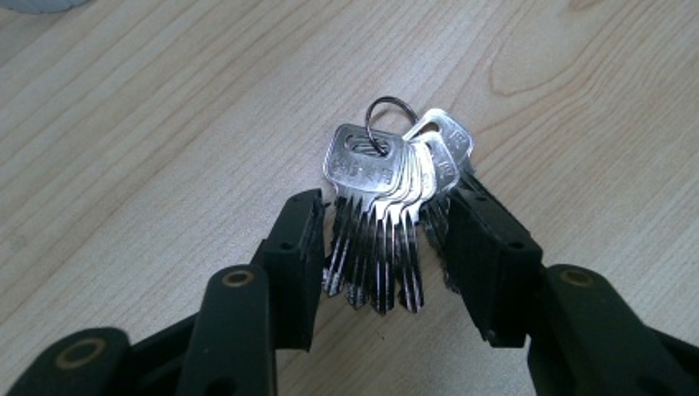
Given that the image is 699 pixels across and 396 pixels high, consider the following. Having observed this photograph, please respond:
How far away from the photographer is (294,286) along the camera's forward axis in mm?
72

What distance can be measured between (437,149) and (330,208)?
39 mm

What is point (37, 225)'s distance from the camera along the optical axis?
0.364 ft

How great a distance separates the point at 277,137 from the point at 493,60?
7.7 centimetres

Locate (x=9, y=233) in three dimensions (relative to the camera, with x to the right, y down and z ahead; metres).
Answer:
(-0.106, 0.011, 0.111)

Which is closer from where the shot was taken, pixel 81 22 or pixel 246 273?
pixel 246 273

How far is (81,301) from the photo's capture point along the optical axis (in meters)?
0.108

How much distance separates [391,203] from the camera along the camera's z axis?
0.109 metres

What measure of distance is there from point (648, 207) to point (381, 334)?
0.095 metres

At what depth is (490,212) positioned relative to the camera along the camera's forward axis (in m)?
0.081

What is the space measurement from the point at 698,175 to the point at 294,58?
0.138 m

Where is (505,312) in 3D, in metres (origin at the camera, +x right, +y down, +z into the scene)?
(0.032, 0.023, 0.073)

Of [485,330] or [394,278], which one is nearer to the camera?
[485,330]

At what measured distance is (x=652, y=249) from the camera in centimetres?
11.3

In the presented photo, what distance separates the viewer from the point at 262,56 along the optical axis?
119mm

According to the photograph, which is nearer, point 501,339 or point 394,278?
point 501,339

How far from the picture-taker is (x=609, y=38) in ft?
0.399

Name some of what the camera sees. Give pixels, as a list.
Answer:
- ring [391,99]
